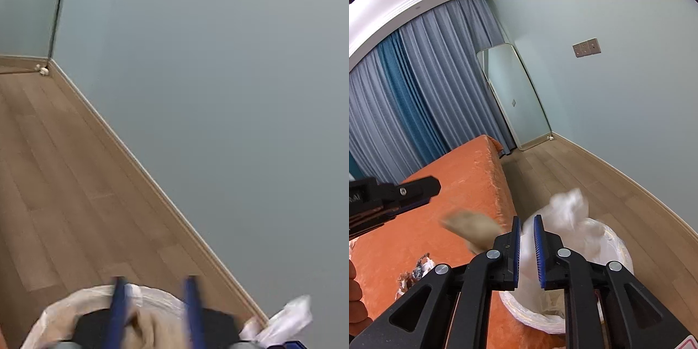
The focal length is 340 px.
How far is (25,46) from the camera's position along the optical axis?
185.7cm

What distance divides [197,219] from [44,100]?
3.452 ft

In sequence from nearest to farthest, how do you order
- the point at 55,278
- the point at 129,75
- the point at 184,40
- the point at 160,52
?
the point at 55,278
the point at 184,40
the point at 160,52
the point at 129,75

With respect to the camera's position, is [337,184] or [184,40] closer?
[337,184]

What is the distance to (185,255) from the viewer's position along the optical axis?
1204 mm

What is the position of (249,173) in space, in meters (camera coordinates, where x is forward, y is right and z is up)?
(1.020, 0.228, 0.004)

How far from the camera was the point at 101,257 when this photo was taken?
3.461ft

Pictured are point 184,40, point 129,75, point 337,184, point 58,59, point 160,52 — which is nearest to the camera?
point 337,184

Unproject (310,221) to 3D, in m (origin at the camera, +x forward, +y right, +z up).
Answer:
(0.883, 0.378, -0.124)

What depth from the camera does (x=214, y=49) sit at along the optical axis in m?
1.040

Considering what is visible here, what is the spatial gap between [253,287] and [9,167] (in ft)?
3.275

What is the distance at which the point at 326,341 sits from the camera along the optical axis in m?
0.858

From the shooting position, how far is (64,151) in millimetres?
1410

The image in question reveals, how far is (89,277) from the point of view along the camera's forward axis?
0.981 meters

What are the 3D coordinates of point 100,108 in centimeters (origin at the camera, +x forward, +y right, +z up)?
(158.8, -35.1, 32.3)

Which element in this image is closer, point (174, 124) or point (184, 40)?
point (184, 40)

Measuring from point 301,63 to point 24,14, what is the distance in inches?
65.08

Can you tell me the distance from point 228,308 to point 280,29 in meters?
0.872

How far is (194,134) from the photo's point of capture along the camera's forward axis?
1165mm

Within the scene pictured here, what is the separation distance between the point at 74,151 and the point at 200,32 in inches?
29.03

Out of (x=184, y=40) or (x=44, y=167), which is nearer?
(x=184, y=40)

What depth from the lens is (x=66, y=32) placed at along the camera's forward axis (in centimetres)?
176.0

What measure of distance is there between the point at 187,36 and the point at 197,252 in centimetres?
76.0
